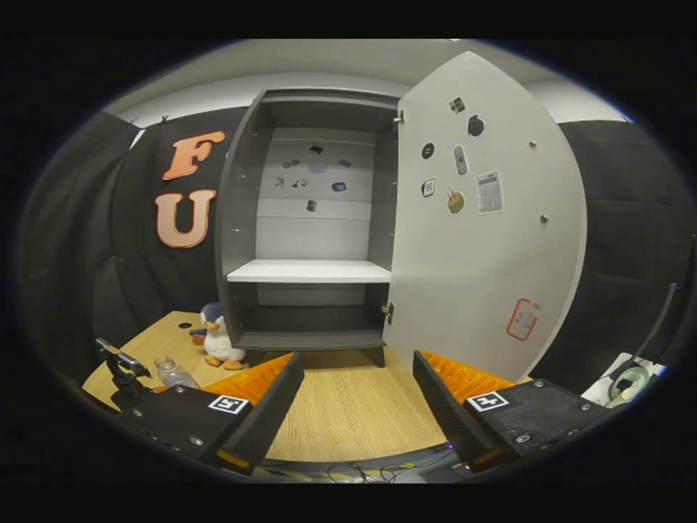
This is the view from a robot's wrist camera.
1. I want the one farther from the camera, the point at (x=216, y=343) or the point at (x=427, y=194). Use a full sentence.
Checking the point at (x=216, y=343) against the point at (x=427, y=194), the farther from the camera turns out to be the point at (x=216, y=343).
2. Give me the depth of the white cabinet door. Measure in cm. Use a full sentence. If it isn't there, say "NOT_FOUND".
The camera sees the white cabinet door at a depth of 22.9cm.
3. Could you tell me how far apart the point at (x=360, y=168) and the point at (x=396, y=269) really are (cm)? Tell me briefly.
Straight-line distance, the point at (x=360, y=168) to the point at (x=396, y=269): 50.3cm.
